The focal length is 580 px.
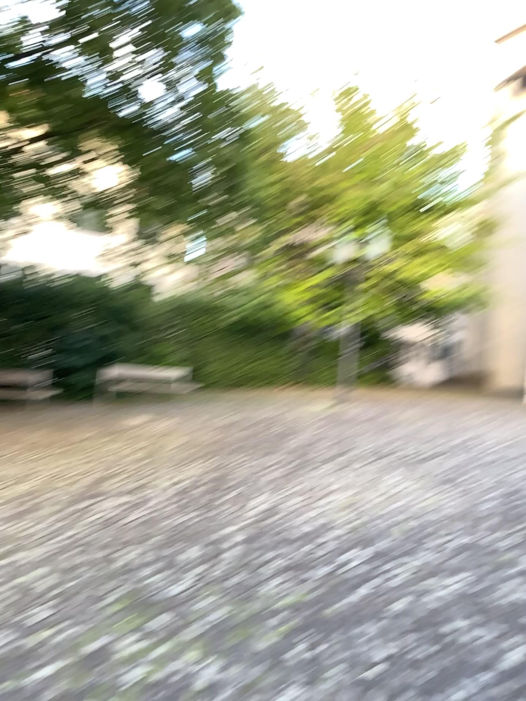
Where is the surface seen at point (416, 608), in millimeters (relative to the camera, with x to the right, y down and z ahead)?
(772, 1325, 2906)

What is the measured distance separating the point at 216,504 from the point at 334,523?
1.01 meters

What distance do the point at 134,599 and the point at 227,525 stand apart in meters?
1.27

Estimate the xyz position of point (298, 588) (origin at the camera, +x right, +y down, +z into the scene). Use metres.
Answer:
(0.20, 1.32, 3.11)

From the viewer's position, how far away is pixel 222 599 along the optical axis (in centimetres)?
297

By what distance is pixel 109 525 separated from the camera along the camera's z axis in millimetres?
4133

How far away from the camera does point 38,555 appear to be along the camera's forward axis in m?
3.55

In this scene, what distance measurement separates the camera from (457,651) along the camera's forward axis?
98.3 inches

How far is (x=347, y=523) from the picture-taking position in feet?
14.0

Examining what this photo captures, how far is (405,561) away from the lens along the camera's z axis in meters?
3.54

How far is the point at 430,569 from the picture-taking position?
342 cm

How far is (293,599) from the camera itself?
2.98 meters

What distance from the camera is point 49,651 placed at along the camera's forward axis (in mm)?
2471

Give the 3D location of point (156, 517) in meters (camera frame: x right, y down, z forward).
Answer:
(-0.79, 1.30, 4.34)
